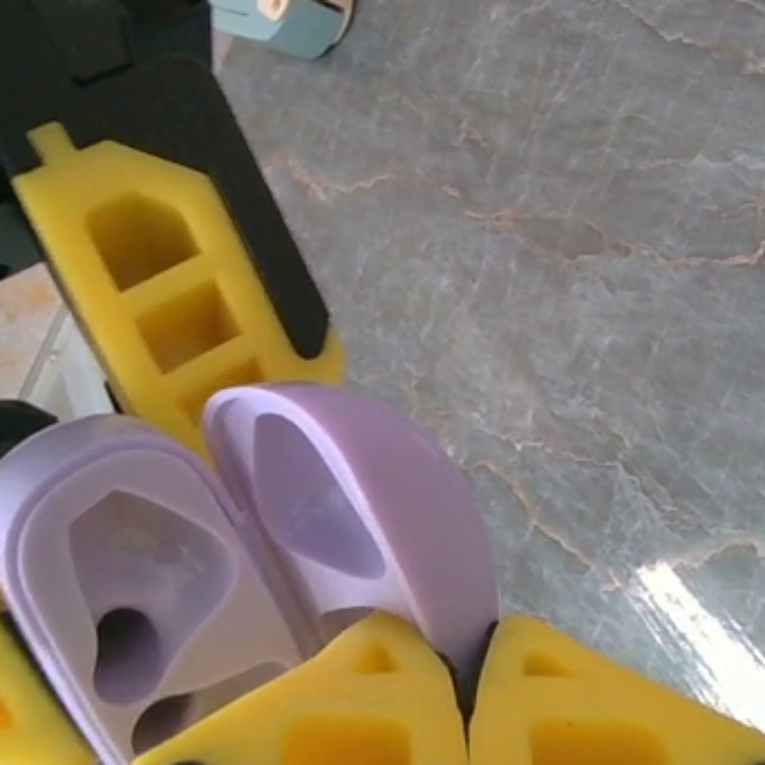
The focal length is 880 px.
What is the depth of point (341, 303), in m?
0.46
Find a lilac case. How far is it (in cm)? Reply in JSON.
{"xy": [166, 580], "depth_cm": 8.9}
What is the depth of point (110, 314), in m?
0.10
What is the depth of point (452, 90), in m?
0.42
